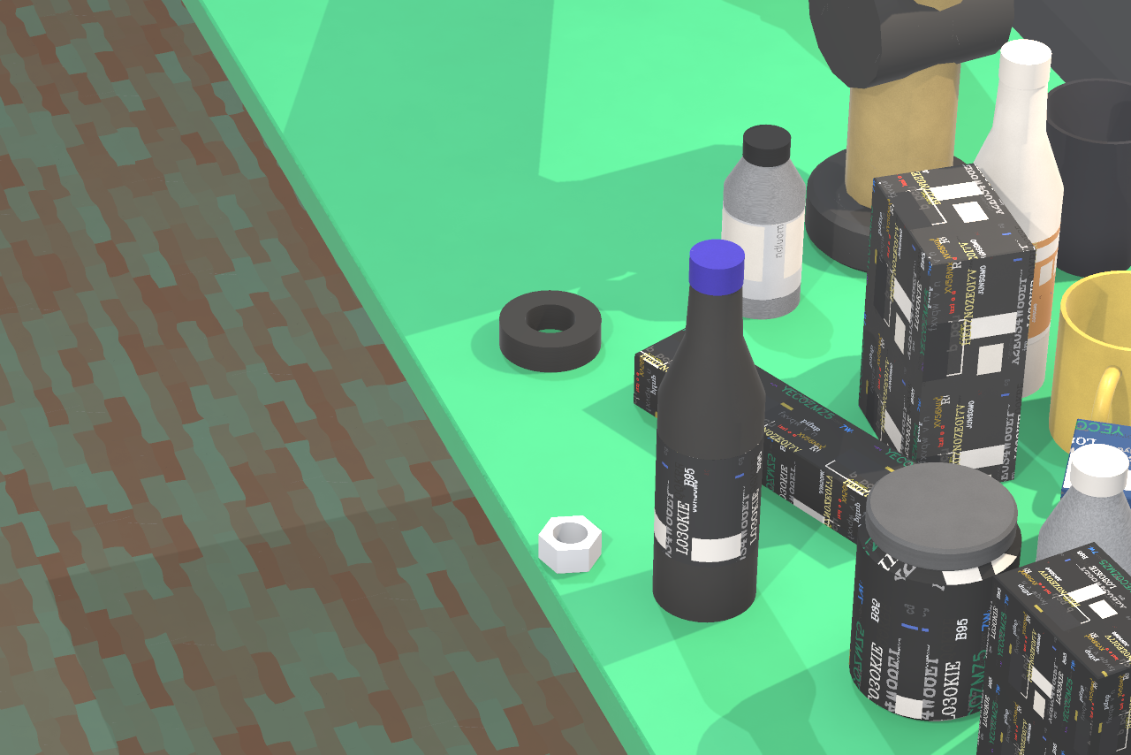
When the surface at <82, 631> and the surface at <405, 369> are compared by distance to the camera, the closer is the surface at <405, 369>.
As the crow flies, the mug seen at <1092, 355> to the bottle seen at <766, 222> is 0.24 meters.
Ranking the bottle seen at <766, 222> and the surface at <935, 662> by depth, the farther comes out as the bottle seen at <766, 222>.
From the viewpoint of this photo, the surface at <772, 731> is 2.05 meters away.
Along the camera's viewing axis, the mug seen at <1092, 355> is 2.22 meters out.
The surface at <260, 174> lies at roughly 4.09 meters from the camera.
